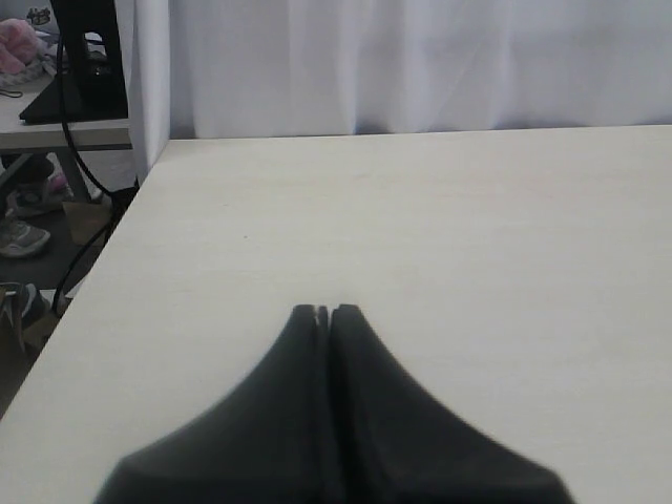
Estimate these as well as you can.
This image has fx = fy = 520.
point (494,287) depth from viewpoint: 42 cm.
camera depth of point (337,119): 68 cm.
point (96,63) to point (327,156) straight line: 40 cm.
